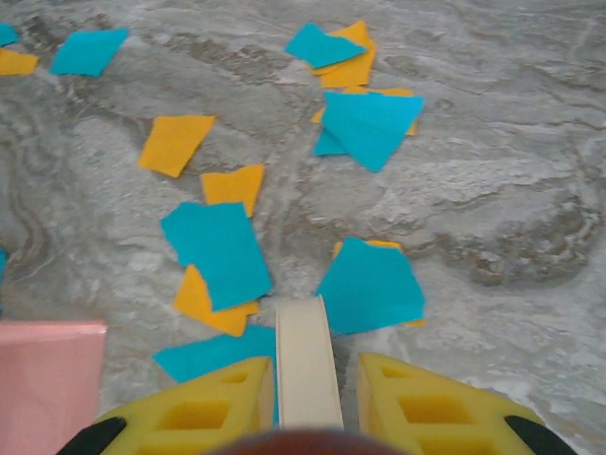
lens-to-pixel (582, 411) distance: 22.3 cm
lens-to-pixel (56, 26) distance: 39.1 cm
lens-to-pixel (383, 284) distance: 25.9 cm
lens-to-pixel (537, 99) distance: 31.5 cm
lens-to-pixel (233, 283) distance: 26.7 cm
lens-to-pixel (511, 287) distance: 25.5 cm
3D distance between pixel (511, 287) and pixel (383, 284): 8.3 cm
